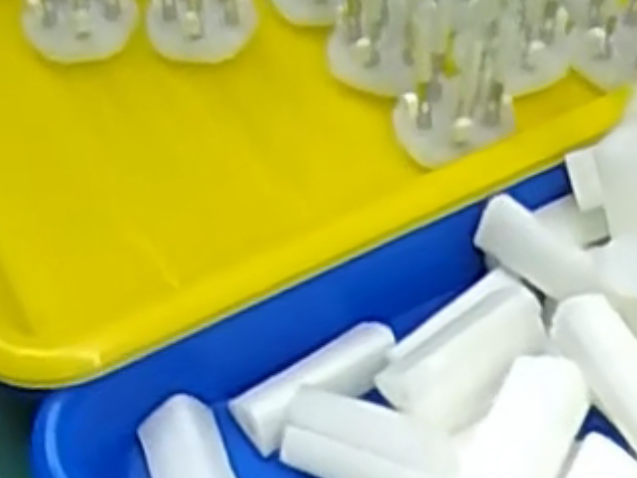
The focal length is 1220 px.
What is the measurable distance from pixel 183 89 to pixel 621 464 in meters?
0.200

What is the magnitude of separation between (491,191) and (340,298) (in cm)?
5.4

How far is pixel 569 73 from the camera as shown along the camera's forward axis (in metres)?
0.411

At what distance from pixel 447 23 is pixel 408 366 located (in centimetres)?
14.6

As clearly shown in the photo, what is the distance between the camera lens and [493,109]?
0.377 m

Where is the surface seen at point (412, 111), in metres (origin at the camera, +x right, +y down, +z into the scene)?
(0.030, -0.040, 0.379)

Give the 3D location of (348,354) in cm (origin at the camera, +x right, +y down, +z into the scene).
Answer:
(0.8, 3.1, 33.2)

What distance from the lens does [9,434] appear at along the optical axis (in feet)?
1.079

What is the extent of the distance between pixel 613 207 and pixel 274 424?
4.23 inches

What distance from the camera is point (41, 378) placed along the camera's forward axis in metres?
0.312

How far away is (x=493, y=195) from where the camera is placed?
34.7 centimetres

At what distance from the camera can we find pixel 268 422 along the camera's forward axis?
32.3cm

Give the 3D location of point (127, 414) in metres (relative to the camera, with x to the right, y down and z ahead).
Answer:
(-0.050, 0.045, 0.322)

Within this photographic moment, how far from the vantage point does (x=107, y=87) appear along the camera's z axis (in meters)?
0.417

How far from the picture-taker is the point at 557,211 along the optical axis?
36.5 cm

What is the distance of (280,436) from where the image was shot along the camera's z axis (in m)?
0.322

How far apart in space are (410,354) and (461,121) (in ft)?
0.272
